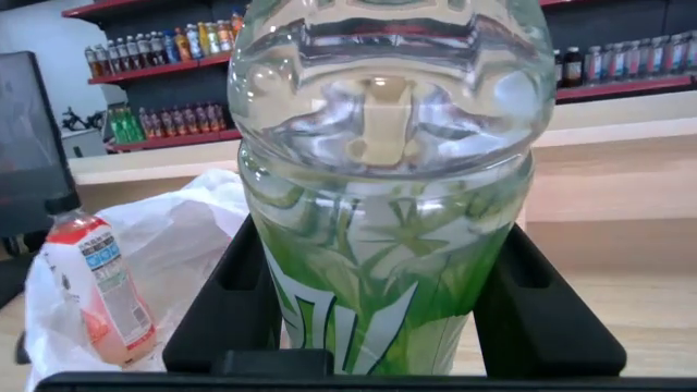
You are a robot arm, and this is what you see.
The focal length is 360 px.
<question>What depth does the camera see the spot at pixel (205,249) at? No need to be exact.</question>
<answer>approx. 0.56 metres</answer>
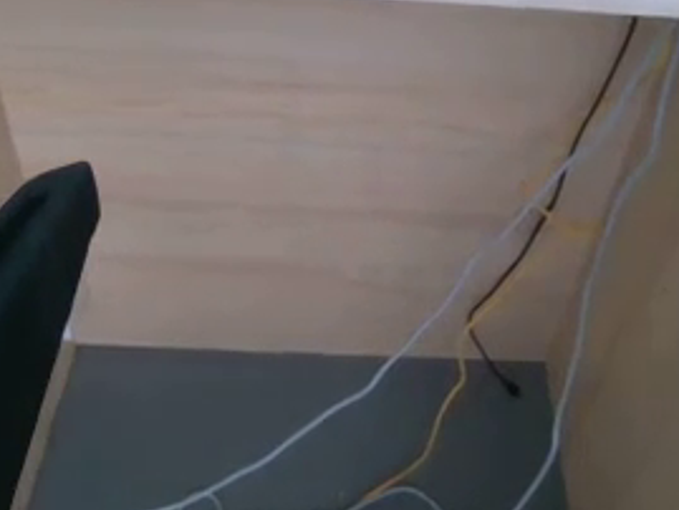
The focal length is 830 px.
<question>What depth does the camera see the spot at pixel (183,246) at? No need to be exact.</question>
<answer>approx. 1.16 metres</answer>
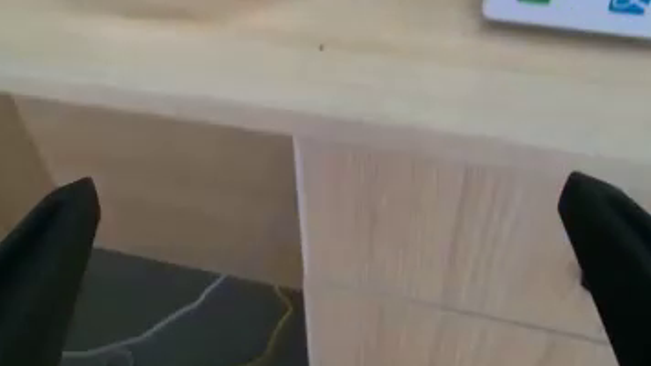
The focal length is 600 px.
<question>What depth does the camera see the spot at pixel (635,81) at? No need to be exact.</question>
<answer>approx. 0.32 metres</answer>
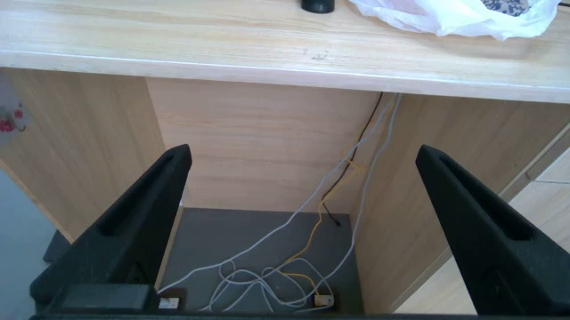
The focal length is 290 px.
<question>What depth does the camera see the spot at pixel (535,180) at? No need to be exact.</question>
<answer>approx. 0.47 metres</answer>
